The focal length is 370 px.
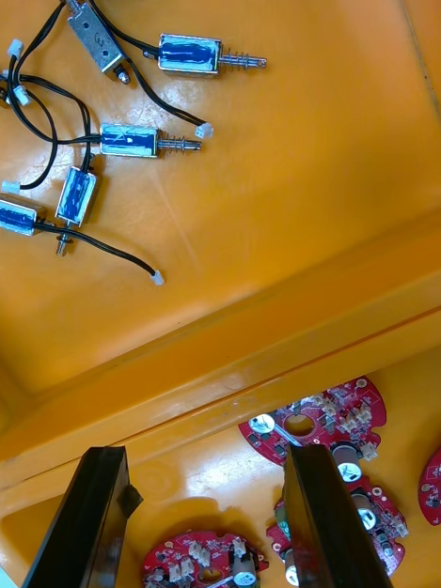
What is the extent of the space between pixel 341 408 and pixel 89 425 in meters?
0.146

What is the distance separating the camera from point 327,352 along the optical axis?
0.542ft

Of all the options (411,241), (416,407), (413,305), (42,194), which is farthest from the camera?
(416,407)

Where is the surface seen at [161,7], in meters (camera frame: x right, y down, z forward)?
(-0.030, -0.146, 0.181)

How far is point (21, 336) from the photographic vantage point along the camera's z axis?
0.781 ft

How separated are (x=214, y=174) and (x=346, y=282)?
0.092m

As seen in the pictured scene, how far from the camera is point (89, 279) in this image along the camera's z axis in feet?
0.739

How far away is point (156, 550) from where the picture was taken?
0.877 feet

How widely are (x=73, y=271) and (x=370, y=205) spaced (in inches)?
7.06

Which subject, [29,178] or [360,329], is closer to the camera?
[360,329]

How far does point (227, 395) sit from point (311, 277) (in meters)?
0.084

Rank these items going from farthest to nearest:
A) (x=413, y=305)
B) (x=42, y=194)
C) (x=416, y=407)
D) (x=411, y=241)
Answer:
(x=416, y=407) → (x=42, y=194) → (x=411, y=241) → (x=413, y=305)

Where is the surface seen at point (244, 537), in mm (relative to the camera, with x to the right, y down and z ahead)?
(18, 177, 271)

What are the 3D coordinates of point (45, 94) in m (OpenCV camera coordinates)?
(-0.096, -0.109, 0.194)

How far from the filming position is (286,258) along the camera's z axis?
0.219 meters

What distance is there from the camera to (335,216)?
21.0 cm

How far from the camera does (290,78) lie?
0.623ft

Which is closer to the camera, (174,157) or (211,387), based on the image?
(211,387)

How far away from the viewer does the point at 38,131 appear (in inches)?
7.42

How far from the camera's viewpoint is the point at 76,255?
0.221m

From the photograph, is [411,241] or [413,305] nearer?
[413,305]

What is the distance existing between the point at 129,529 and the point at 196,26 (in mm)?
336

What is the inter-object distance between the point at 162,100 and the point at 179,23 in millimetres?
38
